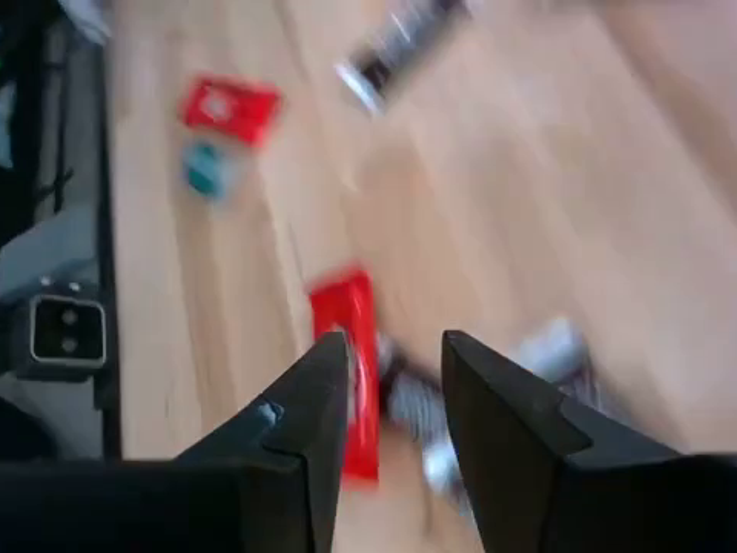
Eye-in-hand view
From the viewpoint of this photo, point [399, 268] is 22.1 cm away.
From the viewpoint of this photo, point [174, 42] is 38.4 cm away.
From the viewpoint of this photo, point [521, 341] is 18.4 cm away.
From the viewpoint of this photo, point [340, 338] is 10.3 cm away.
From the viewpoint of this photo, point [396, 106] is 24.4 cm away.
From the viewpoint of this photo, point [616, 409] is 16.2 cm away.
